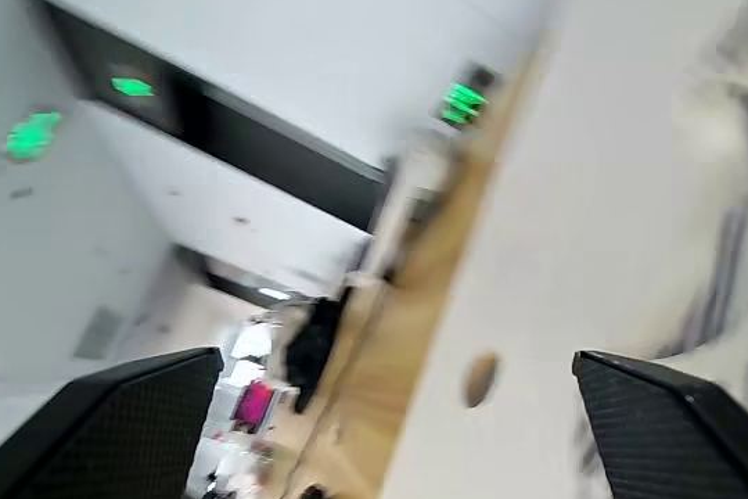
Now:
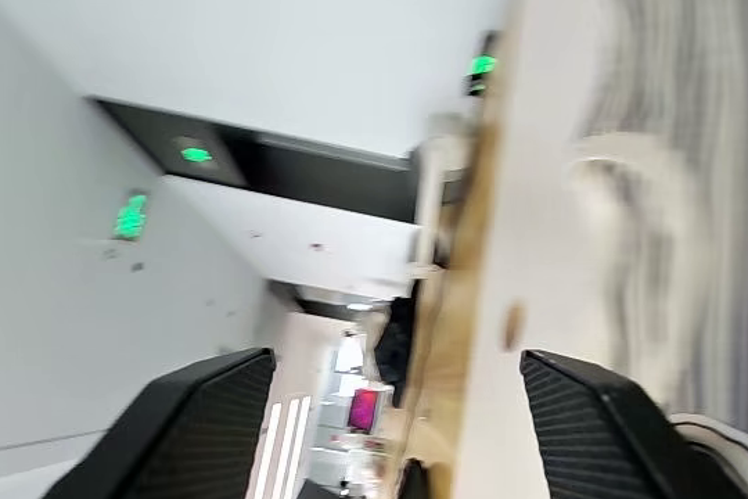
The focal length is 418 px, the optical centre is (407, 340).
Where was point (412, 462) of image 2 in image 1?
[311, 490]
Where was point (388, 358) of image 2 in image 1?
[300, 359]
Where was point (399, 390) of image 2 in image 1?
[306, 396]
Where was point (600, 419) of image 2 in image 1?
on the gripper
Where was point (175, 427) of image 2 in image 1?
on the gripper
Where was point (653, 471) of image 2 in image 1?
on the gripper
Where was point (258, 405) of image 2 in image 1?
on the gripper
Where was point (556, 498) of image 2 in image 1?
on the gripper
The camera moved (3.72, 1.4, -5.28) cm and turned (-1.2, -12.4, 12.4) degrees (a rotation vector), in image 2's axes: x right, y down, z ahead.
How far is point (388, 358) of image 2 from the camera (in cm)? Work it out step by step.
Same point in image 1: (300, 359)
Lens distortion: small
Corrected for the turn = (300, 359) rotated by (1.2, 12.4, -12.4) degrees = (397, 362)
Shift in x = 397 − 388 = 9 px, too small to triangulate
Estimated depth ≈ 138.9 cm
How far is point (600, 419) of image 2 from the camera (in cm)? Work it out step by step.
Same point in image 1: it moves with the camera, so can't triangulate
Estimated depth ≈ 7.0 cm
